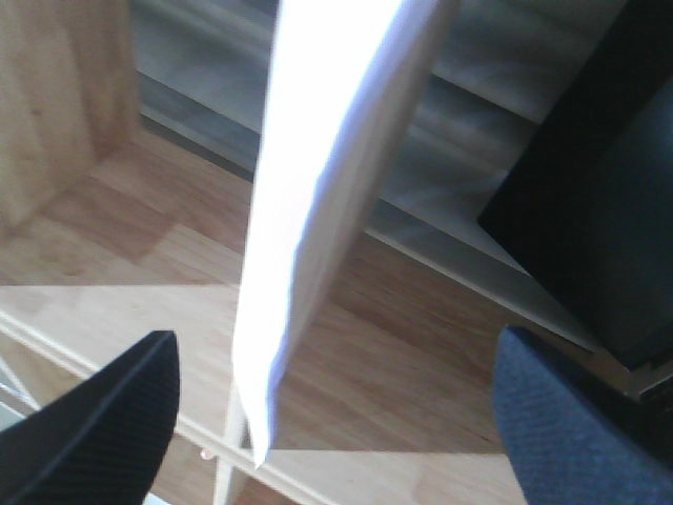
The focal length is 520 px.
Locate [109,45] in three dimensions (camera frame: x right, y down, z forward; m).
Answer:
(-0.248, -0.209, 0.573)

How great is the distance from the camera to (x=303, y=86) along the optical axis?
12.8 centimetres

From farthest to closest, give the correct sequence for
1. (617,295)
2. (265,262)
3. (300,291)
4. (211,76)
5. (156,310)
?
(211,76) → (156,310) → (617,295) → (300,291) → (265,262)

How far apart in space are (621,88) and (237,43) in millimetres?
459

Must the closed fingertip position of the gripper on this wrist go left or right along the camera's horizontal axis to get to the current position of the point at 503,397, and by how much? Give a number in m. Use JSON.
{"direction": "right", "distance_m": 0.033}

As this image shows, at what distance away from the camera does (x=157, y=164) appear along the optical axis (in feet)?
2.219

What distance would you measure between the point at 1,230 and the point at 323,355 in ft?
1.199

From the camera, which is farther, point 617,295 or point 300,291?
point 617,295

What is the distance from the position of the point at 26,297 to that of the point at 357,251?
36.6 cm

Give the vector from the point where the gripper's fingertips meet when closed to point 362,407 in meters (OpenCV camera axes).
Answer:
(0.025, 0.143, 0.406)

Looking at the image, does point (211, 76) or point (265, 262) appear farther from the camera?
point (211, 76)

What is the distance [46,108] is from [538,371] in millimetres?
569

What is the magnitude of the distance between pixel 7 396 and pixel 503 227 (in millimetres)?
972

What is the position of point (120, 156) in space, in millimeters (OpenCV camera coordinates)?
(-278, -103, 670)

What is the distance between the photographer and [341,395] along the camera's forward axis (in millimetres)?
530

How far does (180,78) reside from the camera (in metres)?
0.745

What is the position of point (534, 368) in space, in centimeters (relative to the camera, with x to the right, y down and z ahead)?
(3.9, 2.6, 10.2)

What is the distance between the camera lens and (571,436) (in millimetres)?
80

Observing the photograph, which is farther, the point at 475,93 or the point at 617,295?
the point at 475,93

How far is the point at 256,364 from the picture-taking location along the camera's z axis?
0.228 meters

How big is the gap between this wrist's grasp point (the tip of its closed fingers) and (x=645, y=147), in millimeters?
399

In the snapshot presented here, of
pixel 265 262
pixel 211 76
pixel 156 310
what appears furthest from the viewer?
pixel 211 76

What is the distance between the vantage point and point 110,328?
540 mm

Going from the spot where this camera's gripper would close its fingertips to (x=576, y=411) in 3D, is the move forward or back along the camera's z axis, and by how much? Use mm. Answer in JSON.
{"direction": "back", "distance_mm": 32}

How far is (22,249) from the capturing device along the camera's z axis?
56.9cm

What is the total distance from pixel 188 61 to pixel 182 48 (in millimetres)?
18

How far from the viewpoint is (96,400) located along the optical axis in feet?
0.287
